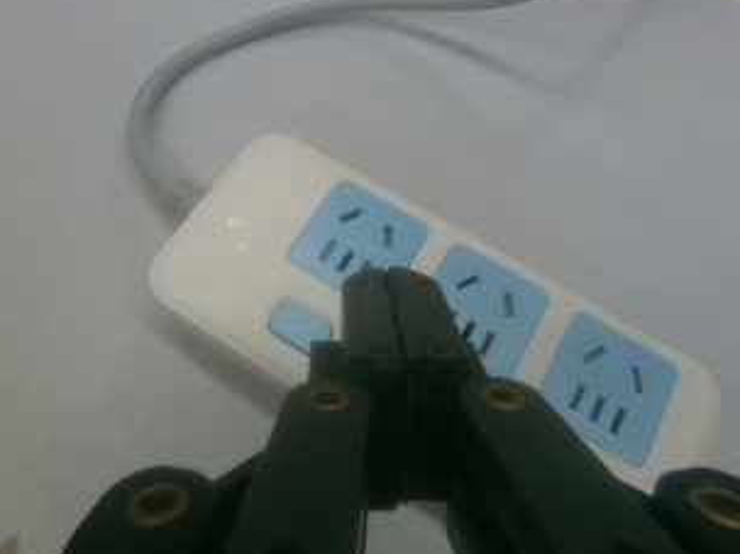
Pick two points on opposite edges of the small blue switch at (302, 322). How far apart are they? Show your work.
Actual span: about 1.1 cm
Opposite edges: (290, 342), (311, 310)
Apparent span = sqrt((311 - 290)^2 + (342 - 310)^2) = 38 px
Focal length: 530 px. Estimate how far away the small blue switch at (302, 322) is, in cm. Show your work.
Distance = focal length * actual span / apparent span = 530 * 1.1 / 38 = 15.3 cm
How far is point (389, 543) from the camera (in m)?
0.16
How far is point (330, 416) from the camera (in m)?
0.07
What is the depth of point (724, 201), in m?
0.21
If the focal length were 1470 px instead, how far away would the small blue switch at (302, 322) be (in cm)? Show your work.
Distance = focal length * actual span / apparent span = 1470 * 1.1 / 38 = 42.6 cm
